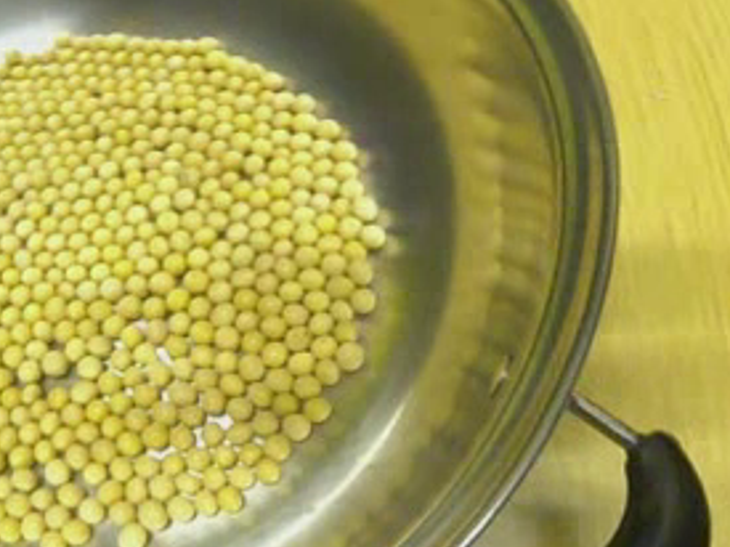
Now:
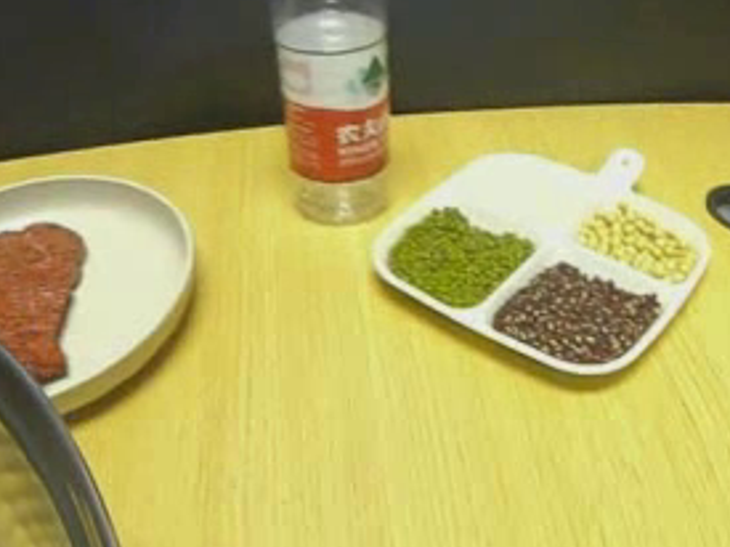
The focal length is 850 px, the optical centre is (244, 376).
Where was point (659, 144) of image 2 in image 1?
out of view
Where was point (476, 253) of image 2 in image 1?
out of view
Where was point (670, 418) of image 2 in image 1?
out of view
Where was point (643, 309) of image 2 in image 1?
out of view
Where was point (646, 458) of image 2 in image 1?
out of view
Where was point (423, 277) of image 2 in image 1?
out of view
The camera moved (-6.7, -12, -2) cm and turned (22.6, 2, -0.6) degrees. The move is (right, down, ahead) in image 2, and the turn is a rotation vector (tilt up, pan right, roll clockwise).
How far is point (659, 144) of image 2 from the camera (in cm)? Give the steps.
In image 1: out of view, so can't triangulate
Depth ≈ 51.6 cm
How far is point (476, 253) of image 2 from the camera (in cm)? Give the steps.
In image 1: out of view, so can't triangulate
Depth ≈ 44.8 cm
